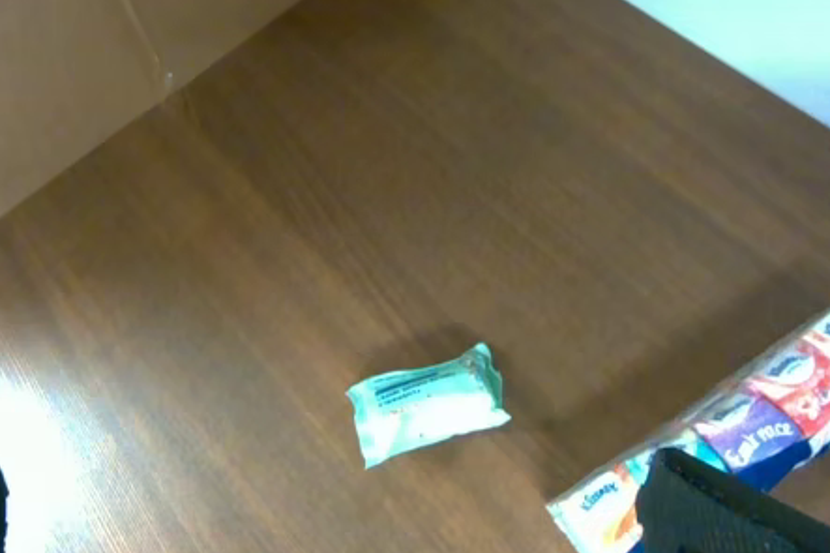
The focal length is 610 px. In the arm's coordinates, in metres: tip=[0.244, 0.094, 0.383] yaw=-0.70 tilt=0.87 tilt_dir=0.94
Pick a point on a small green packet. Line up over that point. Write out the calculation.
Small green packet: at (429, 403)
Going straight down, the gripper lands at: (389, 527)
Error right in the image ≈ 0.033 m
Error up in the image ≈ 0.084 m
Image right, in the arm's axes = (cos(yaw), sin(yaw)) = (cos(-0.70), sin(-0.70)) = (0.765, -0.644)
Image up, in the arm's axes = (-sin(yaw), cos(yaw)) = (0.644, 0.765)
Move = error right · image right + error up · image up = 0.033 · (0.765, -0.644) + 0.084 · (0.644, 0.765) = (0.079, 0.043) m
Target = tip + move = (0.244, 0.094) + (0.079, 0.043) = (0.323, 0.137) m
Length of the move = √(0.079² + 0.043²) = 0.090 m
Already lined up (within 0.02 m)? 0.090 ≥ 0.02, so no
